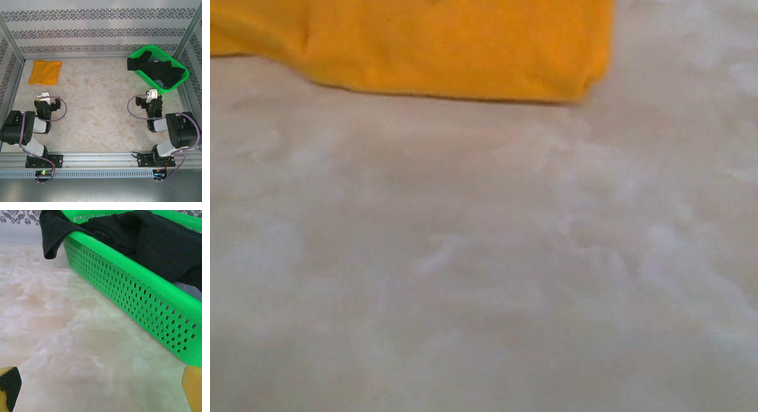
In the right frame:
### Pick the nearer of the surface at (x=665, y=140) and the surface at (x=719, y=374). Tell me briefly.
the surface at (x=719, y=374)

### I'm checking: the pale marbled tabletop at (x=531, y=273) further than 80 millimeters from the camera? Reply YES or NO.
YES

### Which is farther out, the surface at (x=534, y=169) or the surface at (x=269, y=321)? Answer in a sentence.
That would be the surface at (x=534, y=169).

